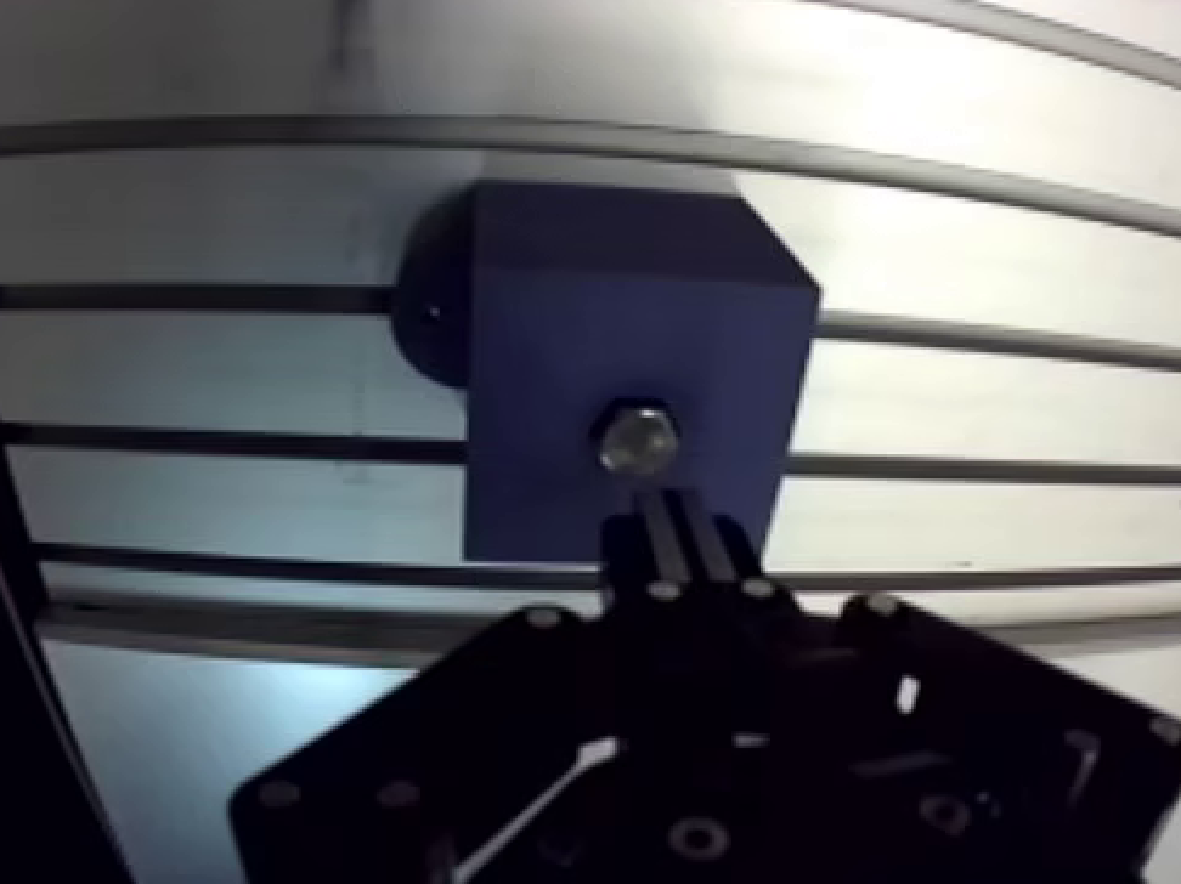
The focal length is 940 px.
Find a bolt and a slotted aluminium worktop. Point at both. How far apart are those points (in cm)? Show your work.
Bolt: at (637, 438), depth ≈ 20.3 cm
Slotted aluminium worktop: at (1082, 236), depth ≈ 25.3 cm
Gap in the image plane ≈ 17.0 cm
Depth gap = 25.3 − 20.3 = 5.0 cm
Total distance = √(gap in the image plane² + depth gap²) = √(17.0² + 5.0²) = 17.7 cm
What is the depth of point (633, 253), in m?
0.20
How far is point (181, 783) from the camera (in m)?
0.36
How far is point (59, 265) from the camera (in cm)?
25.5
